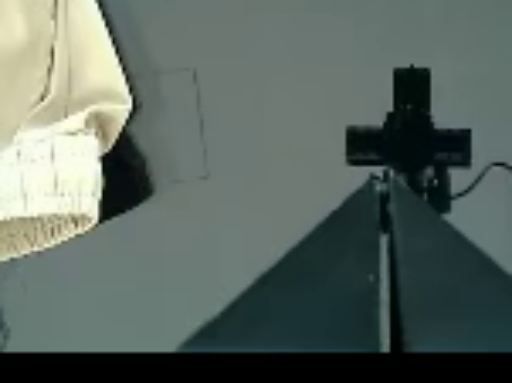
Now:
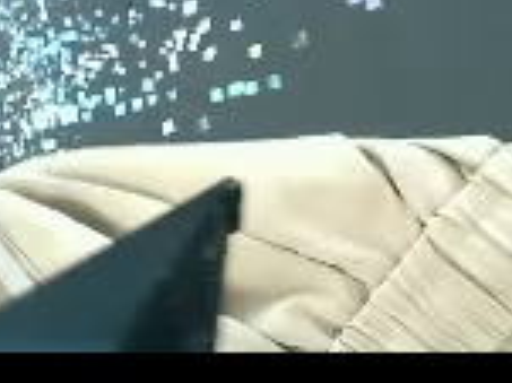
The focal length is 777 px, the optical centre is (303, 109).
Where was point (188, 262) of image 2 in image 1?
on the gripper
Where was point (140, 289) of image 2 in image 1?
on the gripper
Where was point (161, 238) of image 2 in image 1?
on the gripper
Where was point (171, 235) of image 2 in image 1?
on the gripper
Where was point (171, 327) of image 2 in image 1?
on the gripper
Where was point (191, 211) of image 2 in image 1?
on the gripper
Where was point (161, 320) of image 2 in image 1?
on the gripper
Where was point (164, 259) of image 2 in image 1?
on the gripper
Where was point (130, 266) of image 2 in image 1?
on the gripper
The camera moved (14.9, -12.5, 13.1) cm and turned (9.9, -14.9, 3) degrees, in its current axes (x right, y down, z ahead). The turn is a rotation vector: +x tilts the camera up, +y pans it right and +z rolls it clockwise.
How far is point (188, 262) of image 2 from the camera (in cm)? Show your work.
Match in image 1: it moves with the camera, so can't triangulate
Estimated depth: about 13.3 cm
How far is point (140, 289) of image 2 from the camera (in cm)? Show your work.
Match in image 1: it moves with the camera, so can't triangulate
Estimated depth: about 11.5 cm
